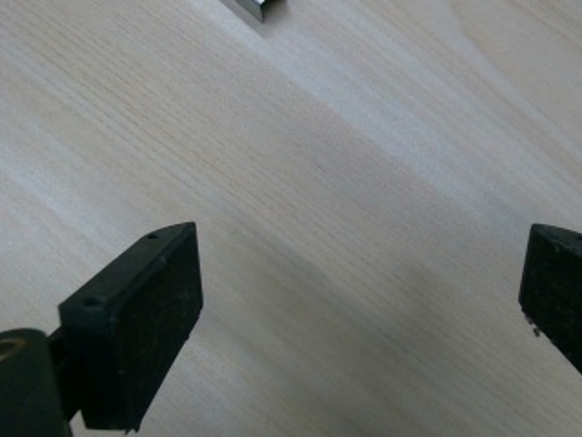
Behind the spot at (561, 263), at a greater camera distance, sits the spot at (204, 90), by 0.06 m.
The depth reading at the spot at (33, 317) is 0.13 m.
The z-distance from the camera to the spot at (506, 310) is 0.12 m.
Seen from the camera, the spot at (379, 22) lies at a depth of 0.14 m.
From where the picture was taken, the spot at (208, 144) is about 0.13 m away.
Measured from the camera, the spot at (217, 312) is 0.13 m away.
